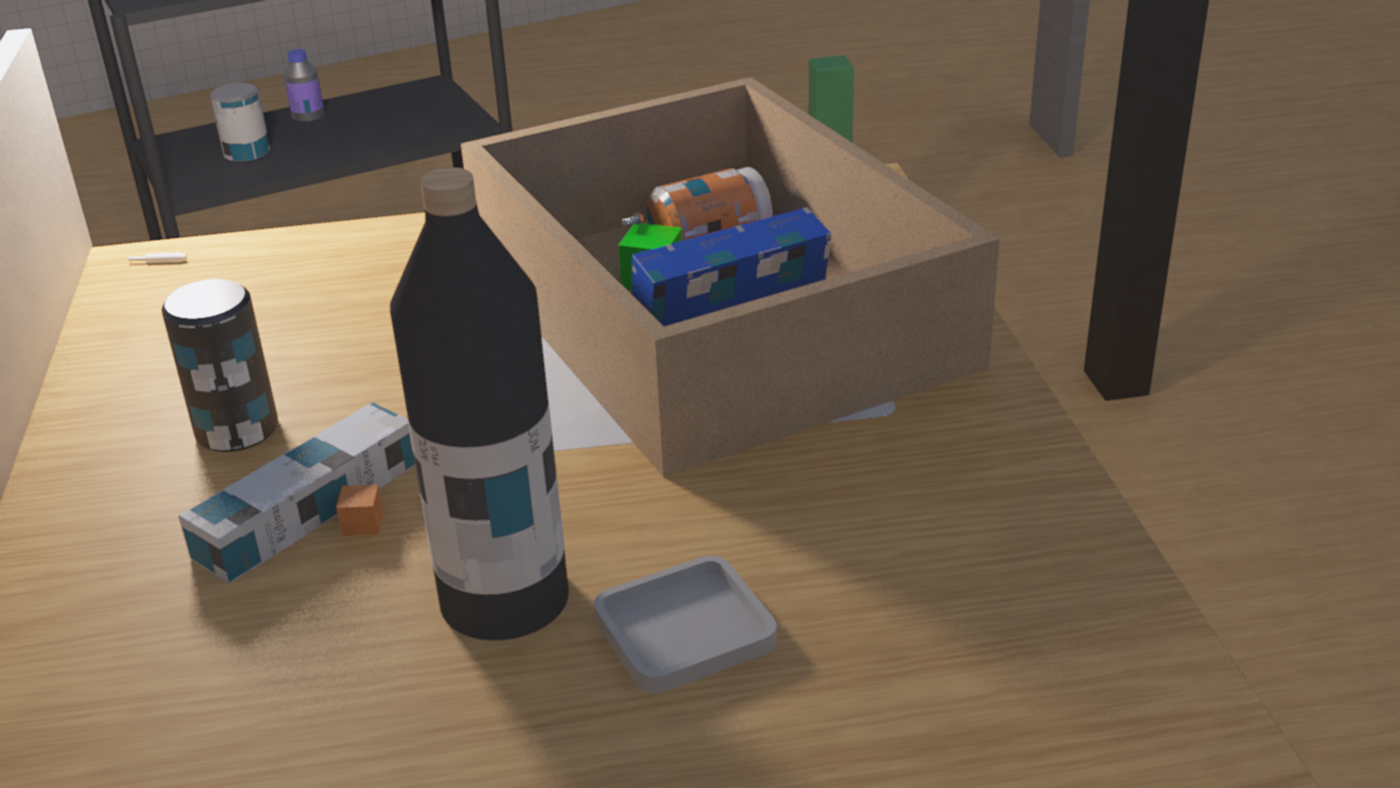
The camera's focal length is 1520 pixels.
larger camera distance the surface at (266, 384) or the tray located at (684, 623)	the surface at (266, 384)
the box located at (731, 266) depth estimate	1.23m
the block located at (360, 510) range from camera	1.08m
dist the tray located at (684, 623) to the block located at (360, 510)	0.26m
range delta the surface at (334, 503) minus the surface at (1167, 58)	-1.42m
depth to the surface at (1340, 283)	3.24m
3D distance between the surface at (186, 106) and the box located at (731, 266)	3.49m
